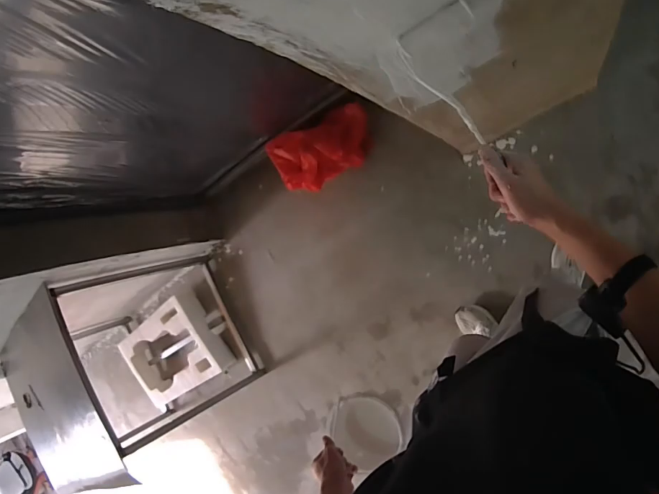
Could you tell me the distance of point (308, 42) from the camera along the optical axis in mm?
453

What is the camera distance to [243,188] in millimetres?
1818

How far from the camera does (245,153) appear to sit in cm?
163.9

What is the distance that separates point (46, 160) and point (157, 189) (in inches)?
21.19

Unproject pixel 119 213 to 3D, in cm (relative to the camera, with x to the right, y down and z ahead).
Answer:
(-72.2, -12.9, 140.5)

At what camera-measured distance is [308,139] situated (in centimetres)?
151.1

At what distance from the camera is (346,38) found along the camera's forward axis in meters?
0.471

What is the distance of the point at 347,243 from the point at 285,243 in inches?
11.02

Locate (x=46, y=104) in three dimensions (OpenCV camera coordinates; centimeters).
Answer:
(-63.3, -33.3, 80.4)

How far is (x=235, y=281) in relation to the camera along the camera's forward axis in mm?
1909

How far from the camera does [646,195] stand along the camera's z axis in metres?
1.136

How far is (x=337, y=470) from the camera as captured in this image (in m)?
0.675

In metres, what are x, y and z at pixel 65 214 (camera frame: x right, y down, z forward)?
(-0.831, -0.123, 1.212)

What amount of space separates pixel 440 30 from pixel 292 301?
54.38 inches

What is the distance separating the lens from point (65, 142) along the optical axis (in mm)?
995

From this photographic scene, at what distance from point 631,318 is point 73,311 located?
1.922m

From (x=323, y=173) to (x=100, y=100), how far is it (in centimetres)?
82.4
